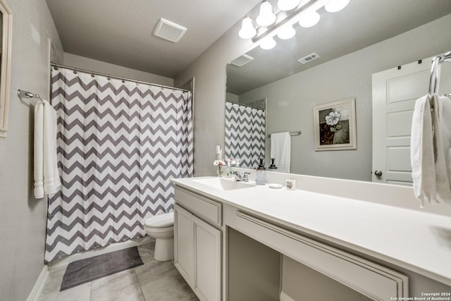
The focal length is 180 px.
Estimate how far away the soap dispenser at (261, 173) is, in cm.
147.6
